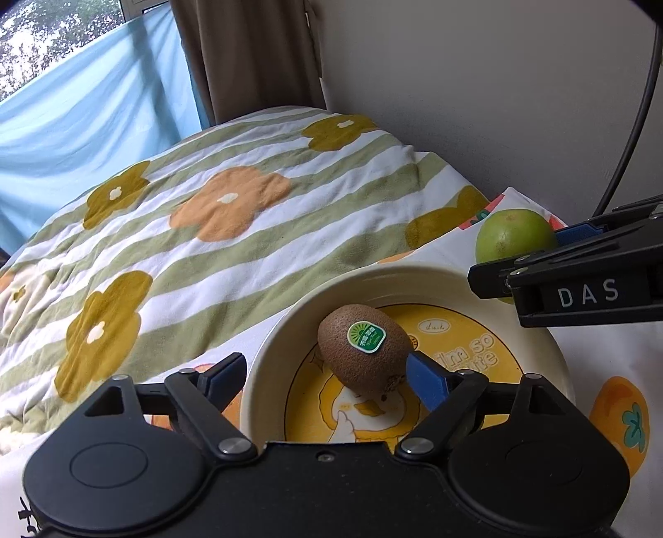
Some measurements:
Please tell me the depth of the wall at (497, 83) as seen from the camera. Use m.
Approximately 0.545 m.
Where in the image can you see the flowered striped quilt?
(223, 214)
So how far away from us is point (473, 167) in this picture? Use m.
Looks like 0.781 m.
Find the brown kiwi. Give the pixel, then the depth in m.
(361, 348), 0.168 m
